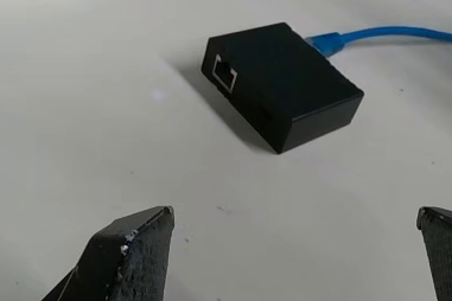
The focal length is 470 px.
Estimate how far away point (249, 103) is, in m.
0.193
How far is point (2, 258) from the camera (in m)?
0.127
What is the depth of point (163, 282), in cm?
9.5
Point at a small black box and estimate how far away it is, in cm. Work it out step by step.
Location: (286, 89)
Edges: (236, 33), (329, 132)
Size in the image = √((329 − 236)² + (132 − 33)²) = 136 px
Physical size ≈ 5.9 cm
Distance = focal length × physical size / size in the image = 470 × 5.9 / 136 = 20.4 cm
